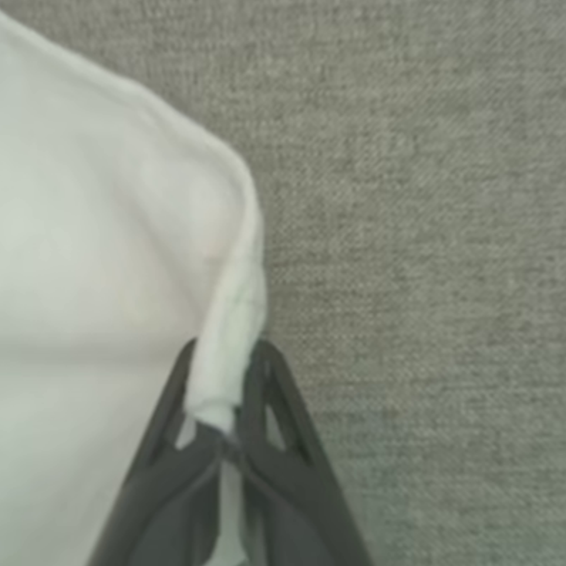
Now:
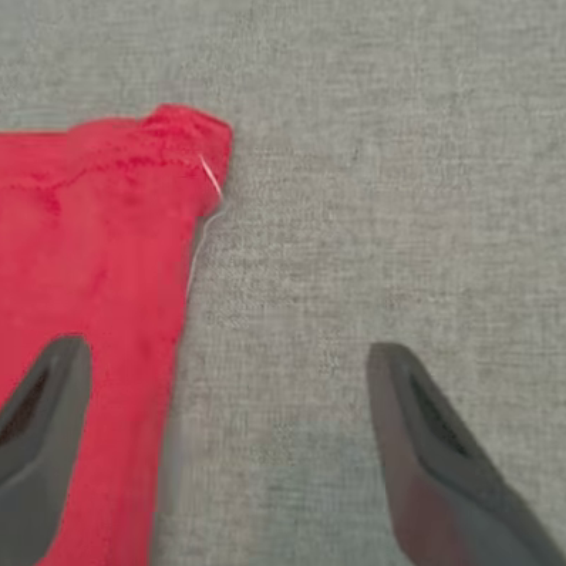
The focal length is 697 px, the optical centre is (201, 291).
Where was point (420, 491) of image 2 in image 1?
on the gripper
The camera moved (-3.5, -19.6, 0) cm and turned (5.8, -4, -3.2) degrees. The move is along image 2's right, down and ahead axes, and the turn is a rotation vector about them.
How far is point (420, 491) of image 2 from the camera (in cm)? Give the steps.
Match in image 1: it moves with the camera, so can't triangulate
Depth by eye ≈ 8.4 cm
